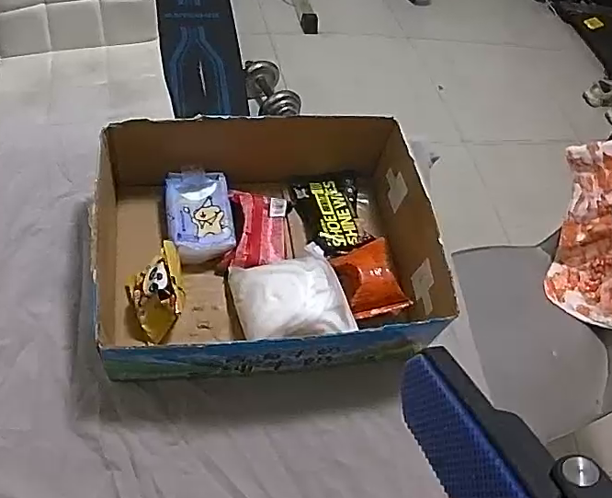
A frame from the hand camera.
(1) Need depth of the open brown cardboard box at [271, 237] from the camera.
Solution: That's 0.630 m.
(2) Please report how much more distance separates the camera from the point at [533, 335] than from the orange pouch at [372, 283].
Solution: 0.428 m, approximately.
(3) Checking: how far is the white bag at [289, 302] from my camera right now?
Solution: The depth is 0.556 m.
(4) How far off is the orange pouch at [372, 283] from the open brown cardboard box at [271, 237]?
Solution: ~0.124 m
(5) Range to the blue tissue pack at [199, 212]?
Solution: Roughly 0.618 m from the viewpoint.
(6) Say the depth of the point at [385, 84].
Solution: About 1.996 m.
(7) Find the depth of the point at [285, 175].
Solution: The point at [285, 175] sits about 0.697 m away.
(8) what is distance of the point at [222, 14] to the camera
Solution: Estimated at 1.769 m.
